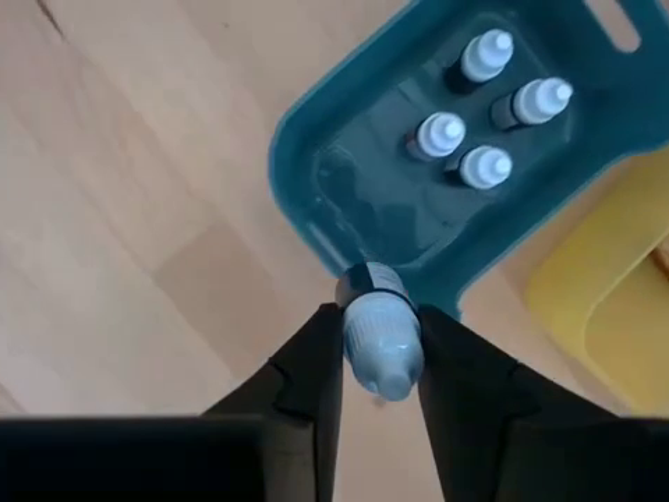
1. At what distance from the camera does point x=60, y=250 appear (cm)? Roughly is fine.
About 22 centimeters
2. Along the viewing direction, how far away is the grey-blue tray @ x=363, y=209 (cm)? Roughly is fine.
About 22 centimeters
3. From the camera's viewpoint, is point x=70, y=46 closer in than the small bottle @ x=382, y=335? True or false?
False
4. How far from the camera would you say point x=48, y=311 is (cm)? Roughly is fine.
About 23 centimeters
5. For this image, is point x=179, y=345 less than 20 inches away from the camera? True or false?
True
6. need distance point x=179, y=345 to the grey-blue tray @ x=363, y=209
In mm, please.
About 116 millimeters
